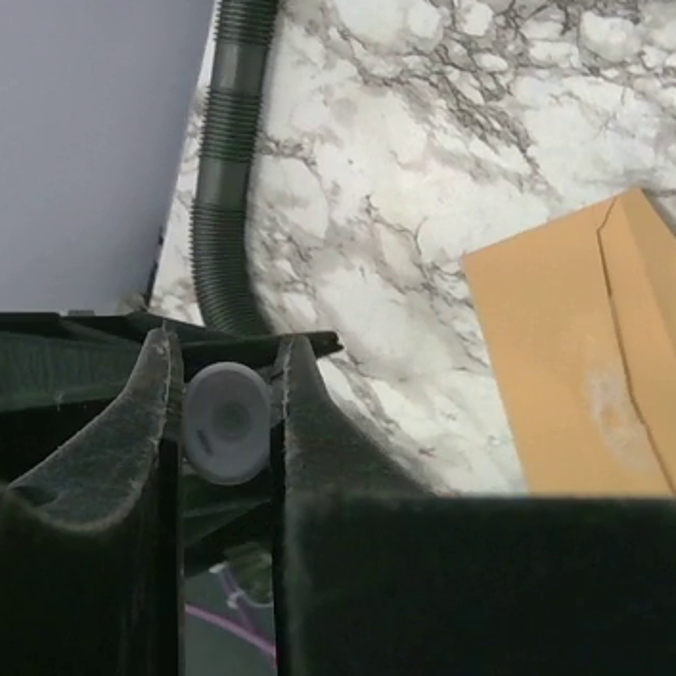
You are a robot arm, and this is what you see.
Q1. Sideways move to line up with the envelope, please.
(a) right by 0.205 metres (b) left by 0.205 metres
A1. a

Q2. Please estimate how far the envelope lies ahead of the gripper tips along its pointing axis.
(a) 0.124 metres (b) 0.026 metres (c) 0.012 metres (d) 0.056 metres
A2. a

